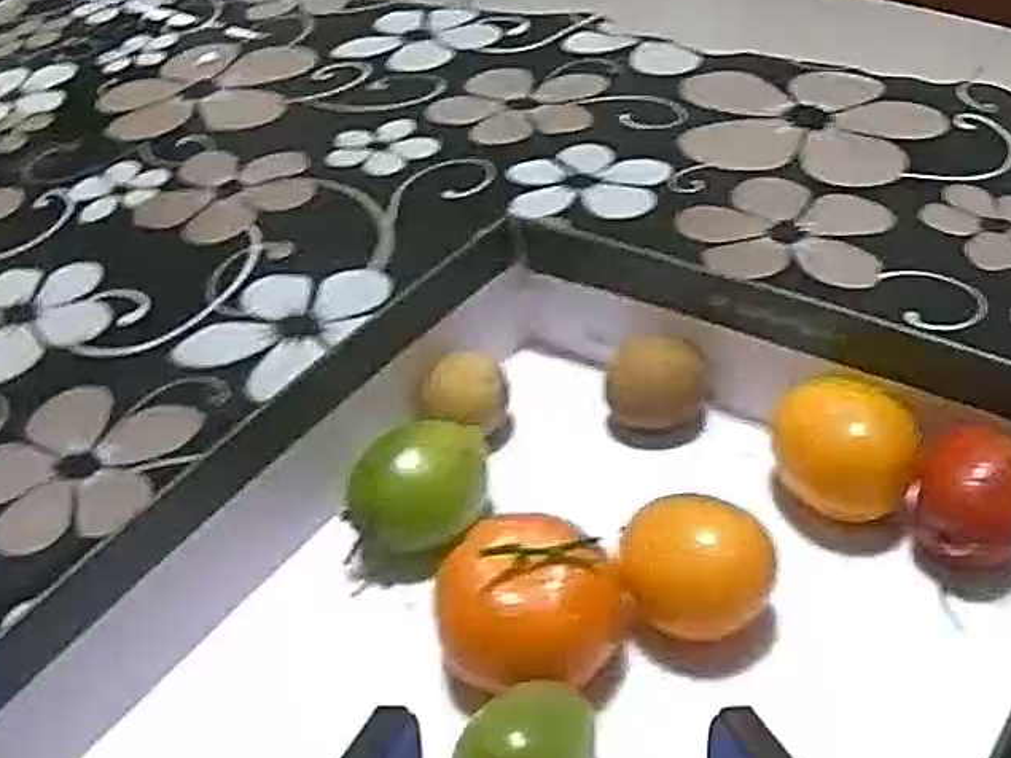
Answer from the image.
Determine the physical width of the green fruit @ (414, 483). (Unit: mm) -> The breadth of the green fruit @ (414, 483) is about 32 mm.
